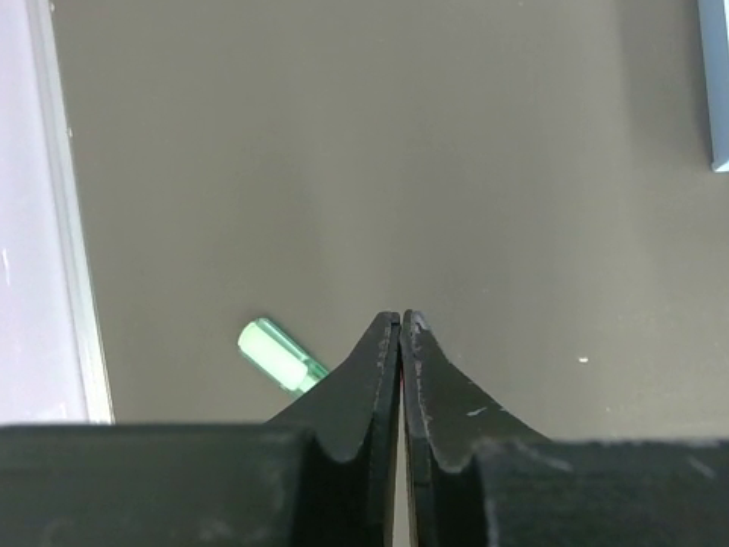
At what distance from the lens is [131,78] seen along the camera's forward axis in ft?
1.354

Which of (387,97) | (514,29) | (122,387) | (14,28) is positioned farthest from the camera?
(14,28)

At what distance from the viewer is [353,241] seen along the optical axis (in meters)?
0.360

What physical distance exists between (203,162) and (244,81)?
60 millimetres

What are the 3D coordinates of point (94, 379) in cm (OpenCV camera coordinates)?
(-19.7, 7.7, 44.5)

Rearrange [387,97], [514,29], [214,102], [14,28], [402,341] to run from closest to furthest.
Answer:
1. [402,341]
2. [514,29]
3. [387,97]
4. [214,102]
5. [14,28]

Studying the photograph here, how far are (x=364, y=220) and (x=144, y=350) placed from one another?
0.182 metres

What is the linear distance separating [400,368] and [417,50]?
28.1 centimetres

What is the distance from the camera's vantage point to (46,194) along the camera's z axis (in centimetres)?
47.4

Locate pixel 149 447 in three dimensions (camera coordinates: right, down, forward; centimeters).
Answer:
(-1.2, 1.0, 3.4)

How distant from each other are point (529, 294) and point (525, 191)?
5.8 cm

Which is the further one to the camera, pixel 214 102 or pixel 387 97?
pixel 214 102

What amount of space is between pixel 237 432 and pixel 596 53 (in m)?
0.331

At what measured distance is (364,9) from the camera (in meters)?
0.353

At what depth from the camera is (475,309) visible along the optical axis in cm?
33.7

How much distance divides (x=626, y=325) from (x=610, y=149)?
0.095 meters

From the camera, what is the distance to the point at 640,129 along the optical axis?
0.303m

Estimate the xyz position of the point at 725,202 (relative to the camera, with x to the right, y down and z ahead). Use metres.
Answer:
(0.185, -0.037, 0.291)

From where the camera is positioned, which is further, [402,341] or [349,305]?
[349,305]

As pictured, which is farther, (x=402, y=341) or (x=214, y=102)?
(x=214, y=102)

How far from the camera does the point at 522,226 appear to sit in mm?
326

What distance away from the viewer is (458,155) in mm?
337

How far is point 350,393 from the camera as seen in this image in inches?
3.67
